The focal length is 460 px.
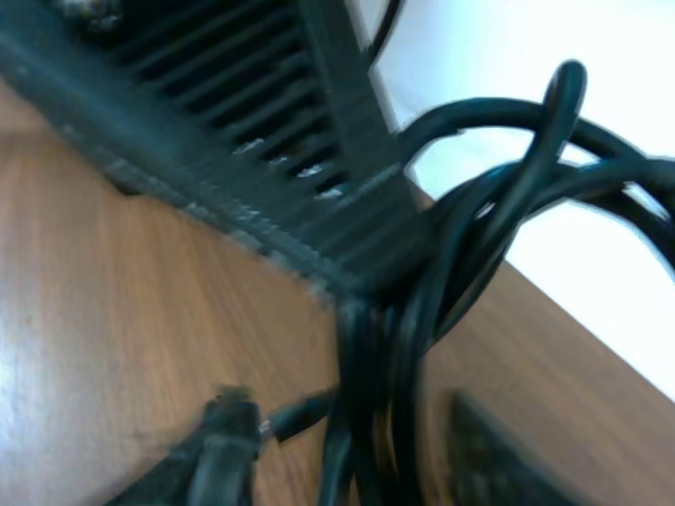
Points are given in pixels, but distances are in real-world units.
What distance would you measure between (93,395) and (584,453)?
45.1 cm

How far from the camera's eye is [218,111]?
0.070 meters

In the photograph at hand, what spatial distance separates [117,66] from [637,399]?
0.574 metres

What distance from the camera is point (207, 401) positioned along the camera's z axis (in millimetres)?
417

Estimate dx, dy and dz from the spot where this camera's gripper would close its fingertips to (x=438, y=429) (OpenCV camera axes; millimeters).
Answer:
(93, 130, 329)

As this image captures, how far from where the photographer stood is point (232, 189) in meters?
0.068

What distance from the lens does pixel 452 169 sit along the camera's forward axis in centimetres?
75.2

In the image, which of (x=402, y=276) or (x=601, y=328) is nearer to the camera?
(x=402, y=276)

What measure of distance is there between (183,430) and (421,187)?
0.591 metres

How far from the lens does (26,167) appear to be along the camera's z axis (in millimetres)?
721

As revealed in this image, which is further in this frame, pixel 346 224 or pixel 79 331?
pixel 79 331

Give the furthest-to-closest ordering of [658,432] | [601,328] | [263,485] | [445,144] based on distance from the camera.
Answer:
[445,144] → [601,328] → [658,432] → [263,485]

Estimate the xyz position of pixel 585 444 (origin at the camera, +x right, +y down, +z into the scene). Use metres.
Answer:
(0.237, 0.183, 0.428)

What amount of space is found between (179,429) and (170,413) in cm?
1.8

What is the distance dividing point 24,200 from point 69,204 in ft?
0.202

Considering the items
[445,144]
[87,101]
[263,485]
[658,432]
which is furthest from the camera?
[445,144]

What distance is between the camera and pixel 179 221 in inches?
25.69

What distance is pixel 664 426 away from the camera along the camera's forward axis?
456mm

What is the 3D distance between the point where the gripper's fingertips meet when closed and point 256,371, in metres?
0.374

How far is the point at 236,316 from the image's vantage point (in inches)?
20.07

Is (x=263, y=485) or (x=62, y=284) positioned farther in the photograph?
(x=62, y=284)

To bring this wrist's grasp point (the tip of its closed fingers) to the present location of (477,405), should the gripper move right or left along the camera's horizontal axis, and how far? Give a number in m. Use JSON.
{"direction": "right", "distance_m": 0.138}

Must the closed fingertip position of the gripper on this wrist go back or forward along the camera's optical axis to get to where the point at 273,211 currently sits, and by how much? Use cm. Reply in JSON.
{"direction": "back", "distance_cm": 2.7}

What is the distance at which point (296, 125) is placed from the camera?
0.233 ft

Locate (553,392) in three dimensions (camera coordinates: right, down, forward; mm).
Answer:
(228, 148, 476)

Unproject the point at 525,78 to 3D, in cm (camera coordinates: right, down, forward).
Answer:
(25.0, -23.3, 59.9)
